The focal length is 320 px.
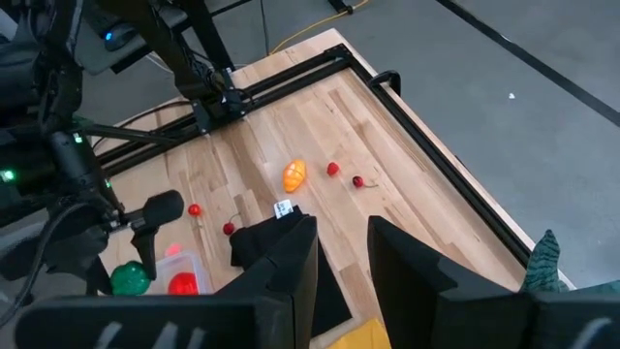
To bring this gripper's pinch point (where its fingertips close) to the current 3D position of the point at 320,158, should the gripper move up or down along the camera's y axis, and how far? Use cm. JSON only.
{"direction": "up", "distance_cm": 5.6}

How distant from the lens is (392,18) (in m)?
2.288

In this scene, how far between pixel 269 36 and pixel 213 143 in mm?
1908

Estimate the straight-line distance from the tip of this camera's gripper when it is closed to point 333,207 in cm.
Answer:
52.4

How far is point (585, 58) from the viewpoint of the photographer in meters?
1.798

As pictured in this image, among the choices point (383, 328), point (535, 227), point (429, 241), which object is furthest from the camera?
point (535, 227)

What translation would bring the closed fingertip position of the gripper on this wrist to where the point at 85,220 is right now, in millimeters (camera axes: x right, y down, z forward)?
(-240, 26, 202)

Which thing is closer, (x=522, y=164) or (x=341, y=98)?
(x=341, y=98)

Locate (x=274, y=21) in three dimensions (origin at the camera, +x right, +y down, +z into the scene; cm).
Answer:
(-32.7, -122.6, 250.2)

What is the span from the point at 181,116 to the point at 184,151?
11.7 centimetres

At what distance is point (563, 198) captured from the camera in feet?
4.610

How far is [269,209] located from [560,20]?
2380 mm

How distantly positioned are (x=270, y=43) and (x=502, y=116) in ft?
5.417

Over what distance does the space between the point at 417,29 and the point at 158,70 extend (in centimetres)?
187.4

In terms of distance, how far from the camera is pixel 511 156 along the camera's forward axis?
155.9cm

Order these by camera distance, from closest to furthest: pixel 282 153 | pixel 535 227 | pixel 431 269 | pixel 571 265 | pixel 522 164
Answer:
pixel 431 269 → pixel 282 153 → pixel 571 265 → pixel 535 227 → pixel 522 164

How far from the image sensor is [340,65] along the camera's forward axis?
32.99 inches

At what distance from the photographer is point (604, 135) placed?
1531 millimetres

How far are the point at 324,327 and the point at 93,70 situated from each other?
100.8 cm

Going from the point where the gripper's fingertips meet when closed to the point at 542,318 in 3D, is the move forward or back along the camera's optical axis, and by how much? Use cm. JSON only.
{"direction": "back", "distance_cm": 7.3}

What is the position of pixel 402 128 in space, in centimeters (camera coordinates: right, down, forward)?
(19.4, -10.5, 70.5)

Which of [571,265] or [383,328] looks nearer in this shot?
[383,328]

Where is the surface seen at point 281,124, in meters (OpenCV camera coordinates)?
(-0.084, -0.125, 0.775)

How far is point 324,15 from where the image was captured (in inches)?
95.79

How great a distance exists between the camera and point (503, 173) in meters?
1.519

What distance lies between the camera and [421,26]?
2192mm

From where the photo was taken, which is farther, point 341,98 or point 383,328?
point 341,98
